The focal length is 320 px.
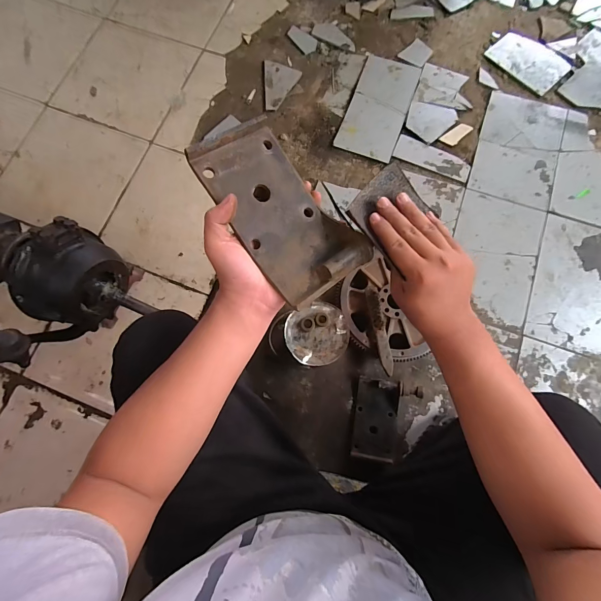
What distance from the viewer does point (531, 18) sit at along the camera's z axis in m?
1.06

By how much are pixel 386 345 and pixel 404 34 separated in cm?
102.3

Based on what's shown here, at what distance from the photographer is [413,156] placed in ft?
3.25

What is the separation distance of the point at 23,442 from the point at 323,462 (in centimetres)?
77.4

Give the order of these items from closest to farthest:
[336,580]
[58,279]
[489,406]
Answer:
1. [336,580]
2. [489,406]
3. [58,279]

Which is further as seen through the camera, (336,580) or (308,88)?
(308,88)

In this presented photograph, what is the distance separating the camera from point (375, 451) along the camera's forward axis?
2.630 feet

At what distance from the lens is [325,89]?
3.390 feet

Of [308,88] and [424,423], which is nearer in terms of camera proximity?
[424,423]

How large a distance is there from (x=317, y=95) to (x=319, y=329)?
775 millimetres

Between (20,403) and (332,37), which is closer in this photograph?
(20,403)

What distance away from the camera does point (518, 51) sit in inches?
40.79

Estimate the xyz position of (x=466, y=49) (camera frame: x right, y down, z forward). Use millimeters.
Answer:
(538, -814, 1047)

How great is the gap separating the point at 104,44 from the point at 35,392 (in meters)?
1.07

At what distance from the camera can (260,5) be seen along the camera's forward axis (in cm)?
105.7

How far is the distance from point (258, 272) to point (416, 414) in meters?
0.69

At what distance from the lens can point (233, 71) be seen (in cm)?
103.9

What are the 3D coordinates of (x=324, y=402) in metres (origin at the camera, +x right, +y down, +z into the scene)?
(0.063, 0.271, 0.854)

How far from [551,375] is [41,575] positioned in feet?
3.41

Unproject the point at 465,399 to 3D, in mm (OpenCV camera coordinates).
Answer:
(188, 112, 367)

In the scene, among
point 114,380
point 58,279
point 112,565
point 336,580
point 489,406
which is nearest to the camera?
point 112,565

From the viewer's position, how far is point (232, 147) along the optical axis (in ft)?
1.15

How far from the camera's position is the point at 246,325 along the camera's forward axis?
0.36 m
